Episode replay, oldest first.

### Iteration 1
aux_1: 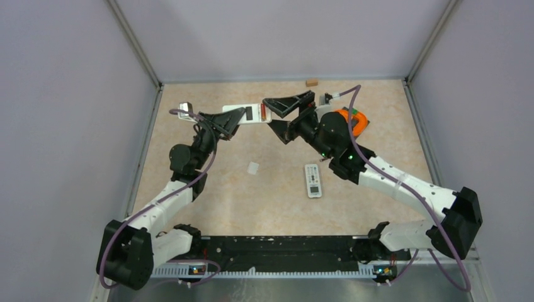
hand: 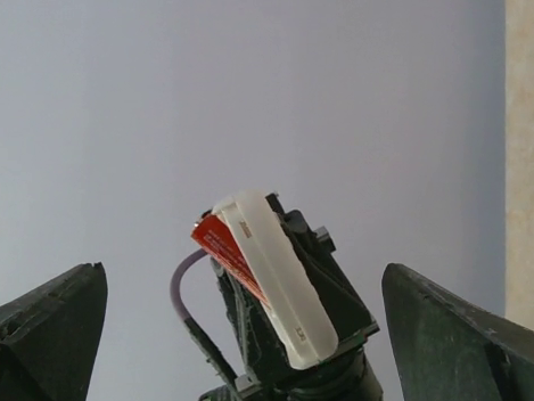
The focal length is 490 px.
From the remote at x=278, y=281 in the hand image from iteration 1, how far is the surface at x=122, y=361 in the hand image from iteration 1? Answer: 63.3 cm.

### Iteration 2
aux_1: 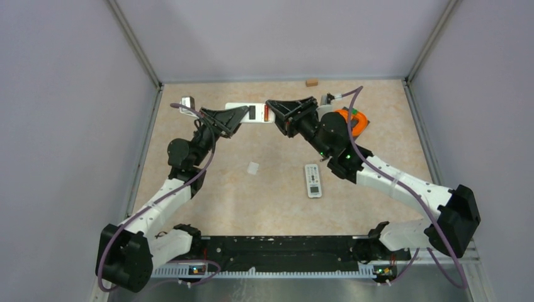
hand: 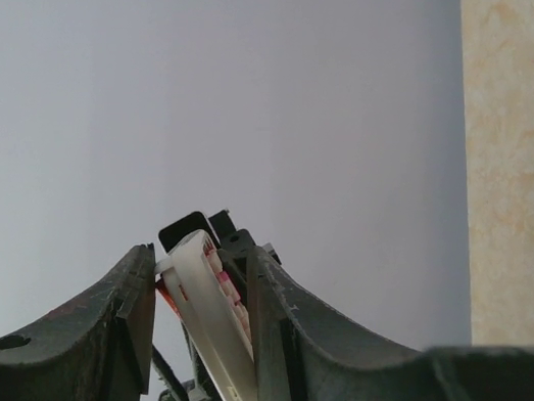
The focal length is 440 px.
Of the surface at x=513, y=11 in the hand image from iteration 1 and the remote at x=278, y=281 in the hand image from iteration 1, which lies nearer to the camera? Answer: The remote at x=278, y=281 in the hand image from iteration 1.
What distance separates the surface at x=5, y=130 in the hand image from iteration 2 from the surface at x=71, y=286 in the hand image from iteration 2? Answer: 27.9 cm.
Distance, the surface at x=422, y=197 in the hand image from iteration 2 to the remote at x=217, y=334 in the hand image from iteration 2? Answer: 66.9 cm.
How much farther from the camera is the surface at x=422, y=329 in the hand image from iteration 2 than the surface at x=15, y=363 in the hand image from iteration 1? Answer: 64.4 cm.
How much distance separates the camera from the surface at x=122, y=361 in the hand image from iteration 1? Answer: 69.2 cm.
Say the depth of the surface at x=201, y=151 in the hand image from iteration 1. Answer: 70.5 cm.
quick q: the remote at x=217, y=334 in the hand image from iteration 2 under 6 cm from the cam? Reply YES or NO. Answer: NO.
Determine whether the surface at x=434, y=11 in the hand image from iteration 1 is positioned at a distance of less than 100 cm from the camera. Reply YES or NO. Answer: YES.
